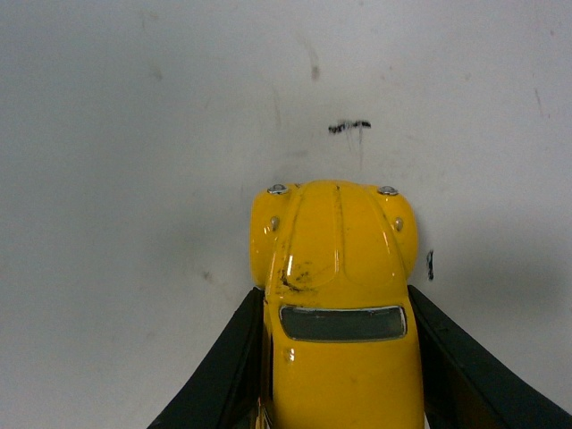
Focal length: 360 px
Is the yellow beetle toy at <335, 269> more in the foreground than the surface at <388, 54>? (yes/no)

Yes

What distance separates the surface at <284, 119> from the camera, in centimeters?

Around 11.9 cm

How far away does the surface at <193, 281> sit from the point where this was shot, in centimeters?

Around 10.8 cm

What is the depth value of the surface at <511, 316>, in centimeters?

Around 11.7 cm

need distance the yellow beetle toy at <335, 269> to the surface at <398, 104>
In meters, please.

Around 0.070 m

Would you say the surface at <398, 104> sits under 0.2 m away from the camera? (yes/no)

Yes

